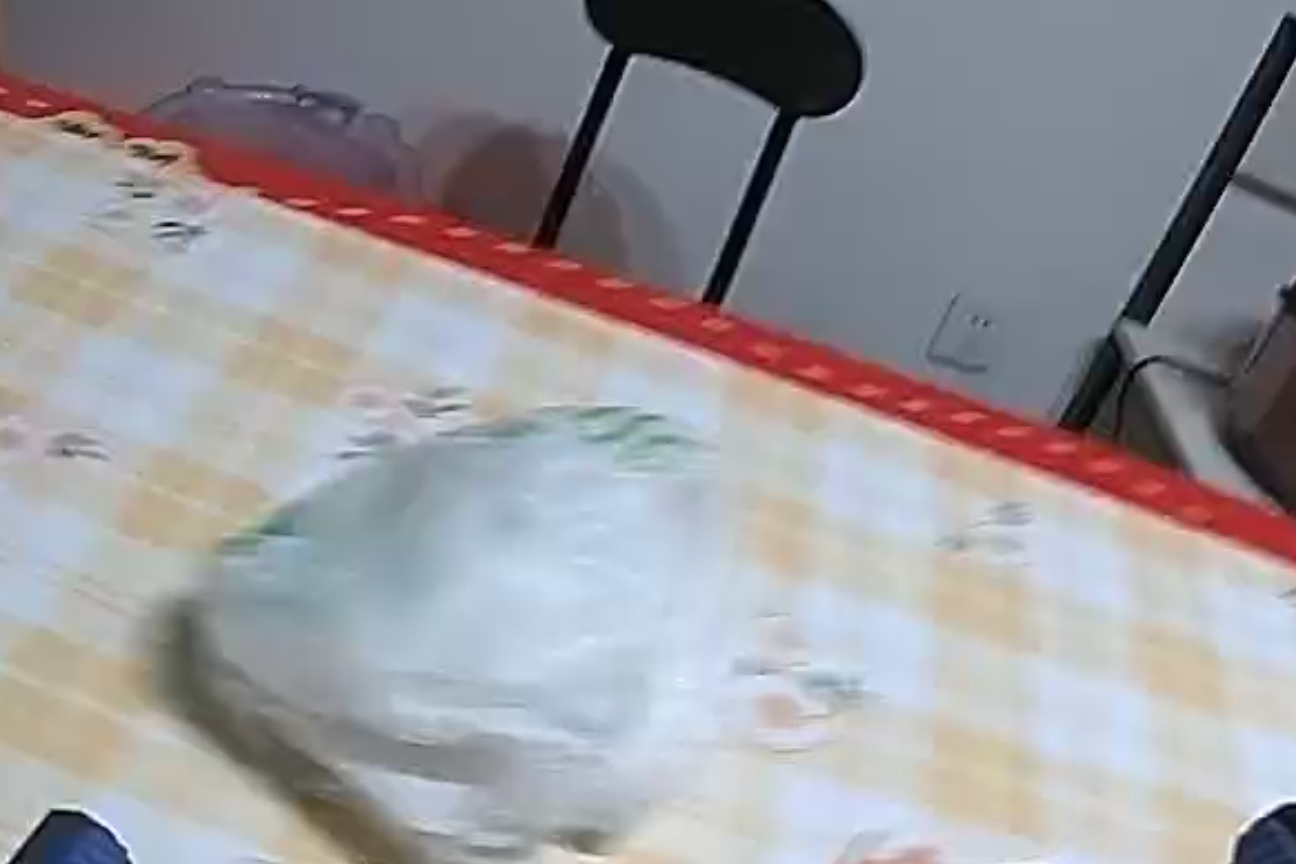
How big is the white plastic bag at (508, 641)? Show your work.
Real span: about 16.3 cm
Edge pixels: (229, 715), (721, 586)
Span in pixels = sqrt((721 - 229)^2 + (715 - 586)^2) = 509 px
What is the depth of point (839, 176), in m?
1.532
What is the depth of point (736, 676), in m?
0.516
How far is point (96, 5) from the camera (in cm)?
136.1
